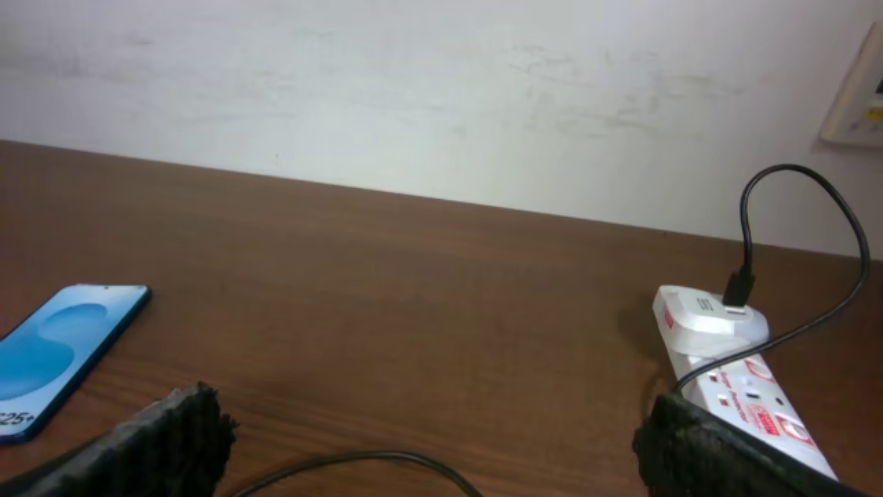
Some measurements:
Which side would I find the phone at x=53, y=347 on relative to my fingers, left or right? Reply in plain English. From what I can see, left.
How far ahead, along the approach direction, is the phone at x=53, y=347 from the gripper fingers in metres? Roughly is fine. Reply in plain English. 0.19 m forward.
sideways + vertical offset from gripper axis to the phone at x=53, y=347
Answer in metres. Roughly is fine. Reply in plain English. The gripper should go 0.28 m left and 0.13 m down.
